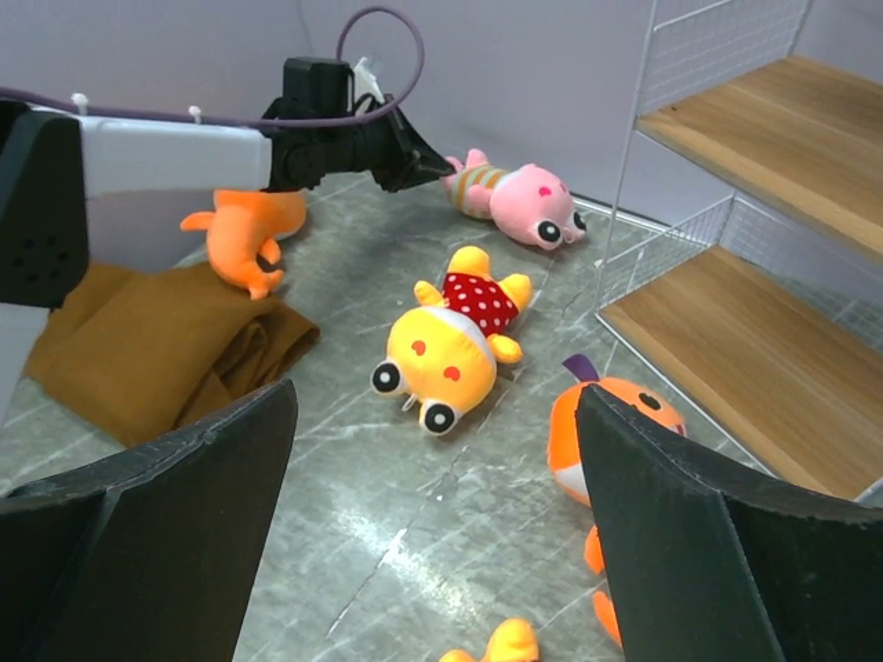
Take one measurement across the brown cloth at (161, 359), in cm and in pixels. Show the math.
True span ≈ 22.1 cm
Edges: (111, 435), (217, 276)
Span in pixels = √((217 - 111)² + (435 - 276)²) = 191 px
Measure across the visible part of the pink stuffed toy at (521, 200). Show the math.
True span ≈ 19.4 cm
Edges: (454, 166), (584, 232)
Span in pixels = √((584 - 454)² + (232 - 166)²) = 146 px
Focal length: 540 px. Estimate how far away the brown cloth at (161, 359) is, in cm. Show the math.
Depth = focal length · true span / span in pixels = 540 · 22.1 / 191 = 62.5 cm
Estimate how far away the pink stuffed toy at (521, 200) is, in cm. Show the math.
Depth = focal length · true span / span in pixels = 540 · 19.4 / 146 = 71.8 cm
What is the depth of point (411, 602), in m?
0.453
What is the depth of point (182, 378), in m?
0.546
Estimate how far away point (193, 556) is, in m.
0.093
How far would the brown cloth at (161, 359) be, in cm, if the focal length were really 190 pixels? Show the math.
Depth = focal length · true span / span in pixels = 190 · 22.1 / 191 = 22.0 cm
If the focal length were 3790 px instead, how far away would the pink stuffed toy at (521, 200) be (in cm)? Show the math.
Depth = focal length · true span / span in pixels = 3790 · 19.4 / 146 = 503.6 cm
